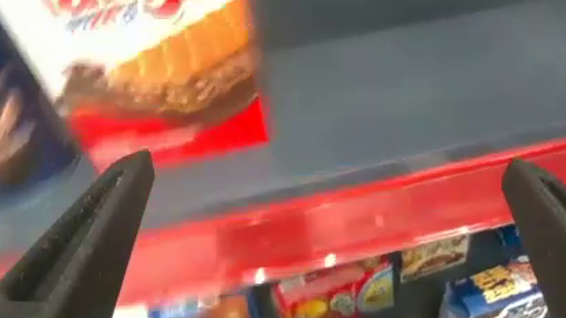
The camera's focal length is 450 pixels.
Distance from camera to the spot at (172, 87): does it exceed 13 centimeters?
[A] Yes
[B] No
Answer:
A
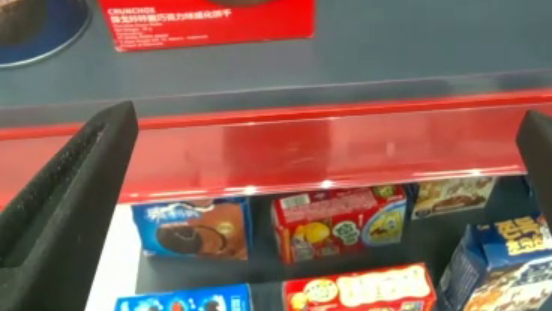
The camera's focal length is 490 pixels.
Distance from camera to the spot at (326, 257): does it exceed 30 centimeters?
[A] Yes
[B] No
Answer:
A
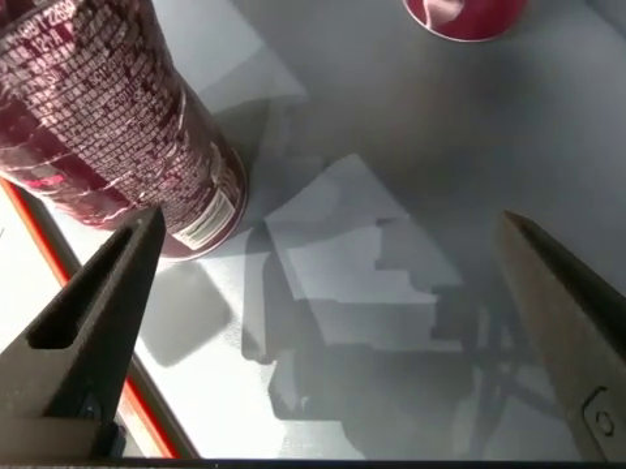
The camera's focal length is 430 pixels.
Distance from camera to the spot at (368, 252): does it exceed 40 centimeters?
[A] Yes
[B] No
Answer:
B
